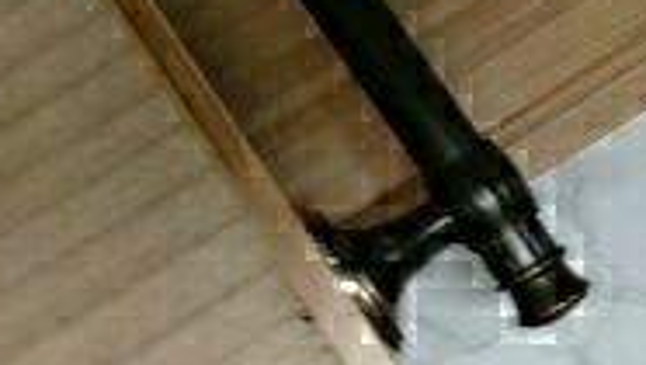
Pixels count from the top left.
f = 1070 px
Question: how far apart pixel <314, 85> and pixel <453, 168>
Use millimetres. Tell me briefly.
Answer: Pixel <314, 85> and pixel <453, 168> are 93 mm apart.

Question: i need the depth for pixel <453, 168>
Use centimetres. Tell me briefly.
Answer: Pixel <453, 168> has a depth from the camera of 33.3 cm.

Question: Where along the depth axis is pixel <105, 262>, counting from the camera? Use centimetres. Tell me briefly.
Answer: From the viewpoint of this photo, pixel <105, 262> is 39.3 cm away.

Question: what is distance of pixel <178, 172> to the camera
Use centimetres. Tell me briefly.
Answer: Pixel <178, 172> has a depth from the camera of 39.5 cm.

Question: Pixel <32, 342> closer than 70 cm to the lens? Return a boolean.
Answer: true

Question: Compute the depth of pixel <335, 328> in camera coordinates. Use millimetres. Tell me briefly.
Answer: The estimated depth of pixel <335, 328> from the camera is 304 mm.

